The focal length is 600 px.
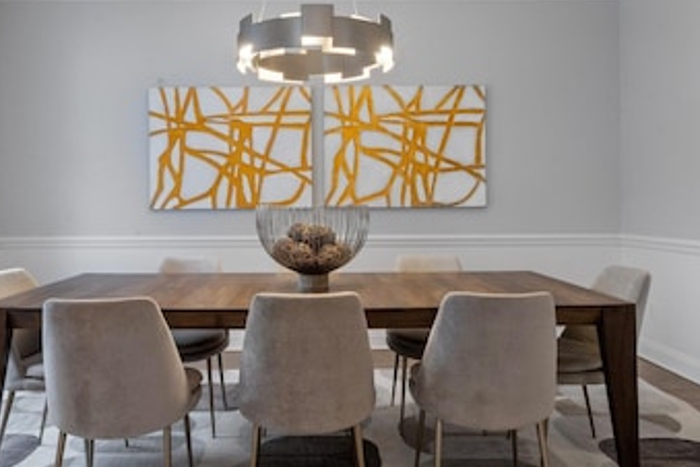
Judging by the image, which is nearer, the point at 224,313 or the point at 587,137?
the point at 224,313

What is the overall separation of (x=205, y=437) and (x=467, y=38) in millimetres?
3241

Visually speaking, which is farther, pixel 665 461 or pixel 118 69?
pixel 118 69

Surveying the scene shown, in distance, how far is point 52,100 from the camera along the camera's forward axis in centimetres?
424

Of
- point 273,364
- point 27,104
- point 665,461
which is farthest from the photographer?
point 27,104

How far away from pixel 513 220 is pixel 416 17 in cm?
165

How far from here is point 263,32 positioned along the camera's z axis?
220 cm

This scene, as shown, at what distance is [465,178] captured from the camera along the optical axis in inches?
173

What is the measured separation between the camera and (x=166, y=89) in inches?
166

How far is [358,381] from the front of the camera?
193cm

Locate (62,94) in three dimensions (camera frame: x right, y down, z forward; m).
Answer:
(-2.09, -1.02, 4.24)

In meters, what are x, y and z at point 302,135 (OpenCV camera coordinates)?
(-0.35, -0.71, 4.27)

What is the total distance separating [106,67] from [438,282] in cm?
301

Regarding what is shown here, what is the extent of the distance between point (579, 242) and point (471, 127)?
3.81 ft

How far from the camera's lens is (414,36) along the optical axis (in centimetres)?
436

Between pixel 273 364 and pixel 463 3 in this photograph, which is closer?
pixel 273 364

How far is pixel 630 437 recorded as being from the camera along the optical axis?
6.98 feet

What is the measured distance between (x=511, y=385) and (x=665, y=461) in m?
1.10

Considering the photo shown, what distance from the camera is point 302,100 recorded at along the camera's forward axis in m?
4.26

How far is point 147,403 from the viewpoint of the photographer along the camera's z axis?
1.88 meters

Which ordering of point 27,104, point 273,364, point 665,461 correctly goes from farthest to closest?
1. point 27,104
2. point 665,461
3. point 273,364

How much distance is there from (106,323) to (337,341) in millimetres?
694

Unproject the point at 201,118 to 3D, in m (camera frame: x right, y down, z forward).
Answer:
(-1.07, -0.83, 4.24)
